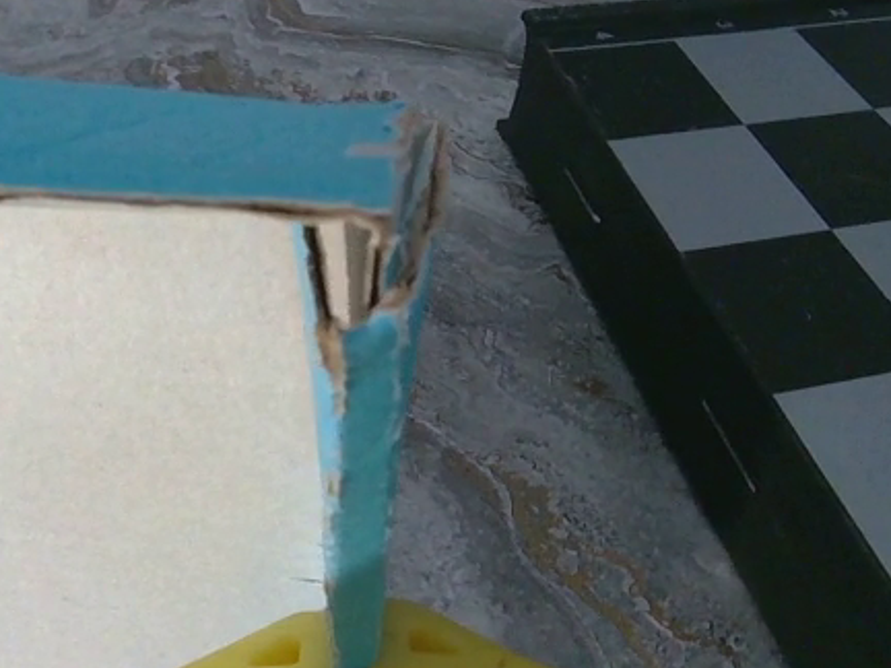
<question>Scanning the photo from its right edge to its left, does the centre come before or after the paper box at 42,357? Format: JSON</question>
<answer>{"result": "before"}</answer>
<question>To push the checkerboard at 772,157 off the farther of the photo's left and right edges, which side of it do I poke, right or left? Format: JSON</question>
<answer>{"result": "right"}</answer>
<question>In standard image coordinates, is the x value of the checkerboard at 772,157 less than half the image width? Format: JSON</question>
<answer>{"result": "no"}</answer>
